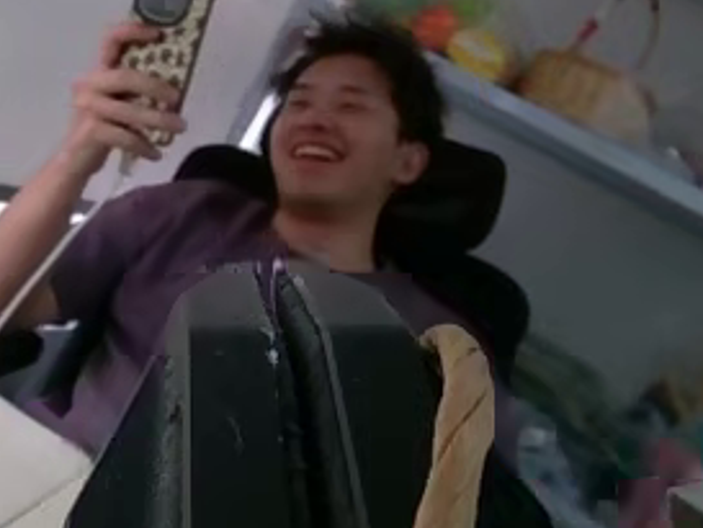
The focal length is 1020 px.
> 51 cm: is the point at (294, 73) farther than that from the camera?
Yes
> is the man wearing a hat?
no, his head is bare.
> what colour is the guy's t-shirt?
it's a dull purple.
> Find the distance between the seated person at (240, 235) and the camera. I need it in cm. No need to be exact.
Approximately 110 cm
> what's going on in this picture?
a smiling man leans back in a black chair holding up a phone with a cable attached, with a dark gripper in the foreground and a shelf of things behind him.
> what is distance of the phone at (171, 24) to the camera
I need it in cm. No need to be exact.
Approximately 90 cm
